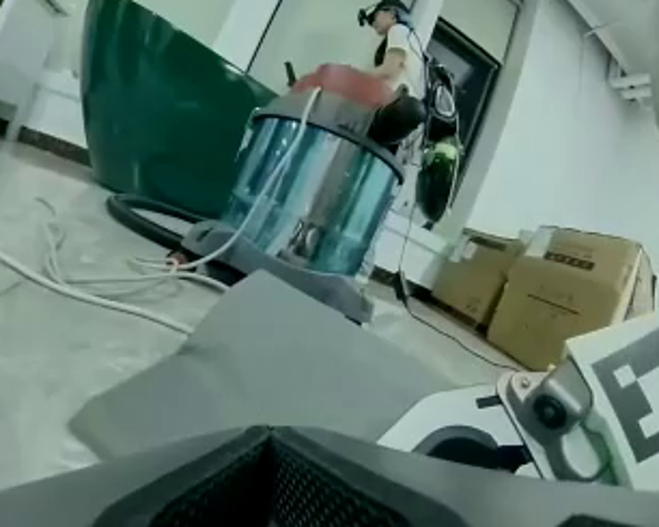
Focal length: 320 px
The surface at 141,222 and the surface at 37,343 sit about 49.2cm from each other.
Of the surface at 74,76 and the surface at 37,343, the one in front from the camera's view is the surface at 37,343.
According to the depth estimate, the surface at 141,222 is 61.6cm from the camera.
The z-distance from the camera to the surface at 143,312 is 30.3cm.
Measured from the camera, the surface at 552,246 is 145.5cm away.
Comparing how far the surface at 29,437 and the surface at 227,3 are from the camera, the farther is the surface at 227,3.
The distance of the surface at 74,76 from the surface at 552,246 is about 254.5cm.
